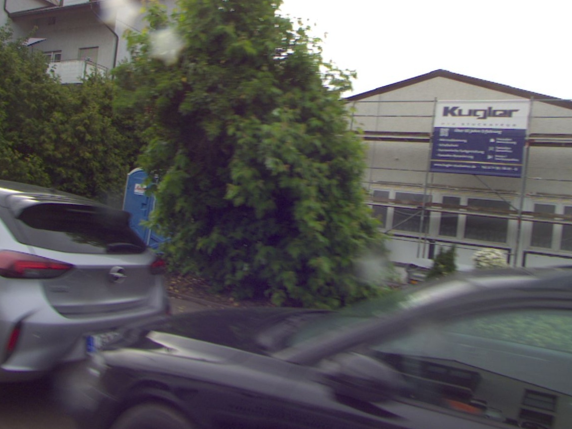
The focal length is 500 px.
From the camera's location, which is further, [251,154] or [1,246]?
[251,154]

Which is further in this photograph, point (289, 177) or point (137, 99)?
point (289, 177)

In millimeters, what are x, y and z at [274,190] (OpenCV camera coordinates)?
(-144, -299, 6288)

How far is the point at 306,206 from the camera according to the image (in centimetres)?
593

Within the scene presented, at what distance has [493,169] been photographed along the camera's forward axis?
1381cm

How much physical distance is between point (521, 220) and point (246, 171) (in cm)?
1039

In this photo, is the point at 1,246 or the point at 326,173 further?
the point at 326,173

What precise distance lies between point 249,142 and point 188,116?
4.24 feet

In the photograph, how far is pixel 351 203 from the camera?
679cm

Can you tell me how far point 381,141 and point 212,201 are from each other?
421 inches

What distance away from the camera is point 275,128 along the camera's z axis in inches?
224

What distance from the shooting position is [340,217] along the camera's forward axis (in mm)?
6609

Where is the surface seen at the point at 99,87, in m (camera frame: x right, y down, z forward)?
(-5.51, -3.60, 14.34)

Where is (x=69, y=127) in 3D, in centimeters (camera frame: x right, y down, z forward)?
(-593, -227, 1327)

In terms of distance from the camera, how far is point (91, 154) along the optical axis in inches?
544

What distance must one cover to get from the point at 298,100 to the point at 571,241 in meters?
10.8

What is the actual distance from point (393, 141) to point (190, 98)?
1097cm

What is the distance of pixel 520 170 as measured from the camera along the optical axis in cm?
1352

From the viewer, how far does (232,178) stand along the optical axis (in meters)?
5.86

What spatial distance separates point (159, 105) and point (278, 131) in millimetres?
1522

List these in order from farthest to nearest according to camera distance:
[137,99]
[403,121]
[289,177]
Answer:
[403,121] → [289,177] → [137,99]

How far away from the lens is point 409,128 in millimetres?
16048

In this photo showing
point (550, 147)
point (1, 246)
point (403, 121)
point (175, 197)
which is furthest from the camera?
point (403, 121)
